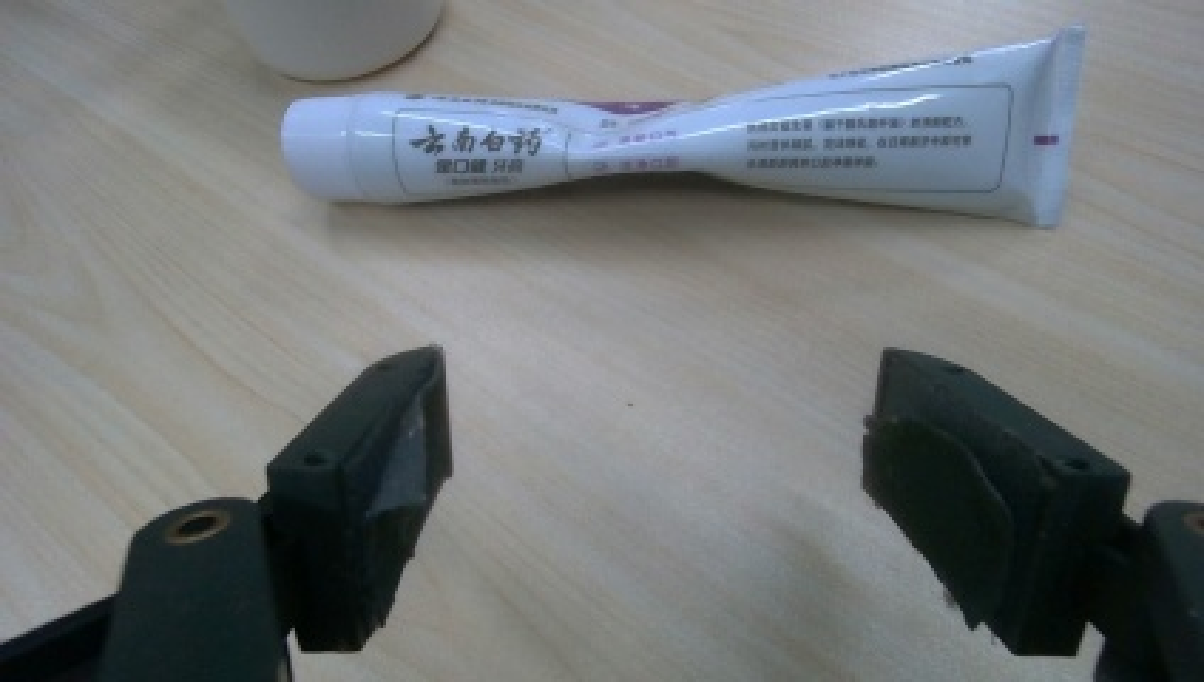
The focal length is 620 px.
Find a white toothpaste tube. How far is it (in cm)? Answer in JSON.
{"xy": [929, 134], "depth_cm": 14.5}
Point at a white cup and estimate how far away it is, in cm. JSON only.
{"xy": [319, 38], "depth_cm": 19.3}
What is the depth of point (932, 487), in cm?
8.1
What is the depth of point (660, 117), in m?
0.151
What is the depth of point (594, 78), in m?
0.199
